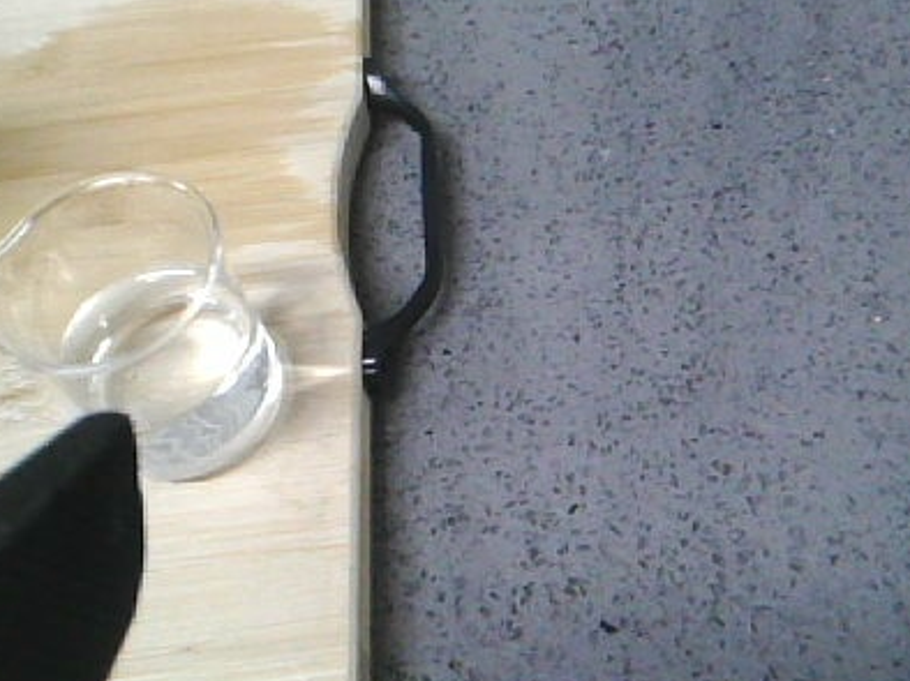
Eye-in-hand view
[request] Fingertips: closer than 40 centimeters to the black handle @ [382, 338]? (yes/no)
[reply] yes
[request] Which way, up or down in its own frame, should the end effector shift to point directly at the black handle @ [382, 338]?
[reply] down
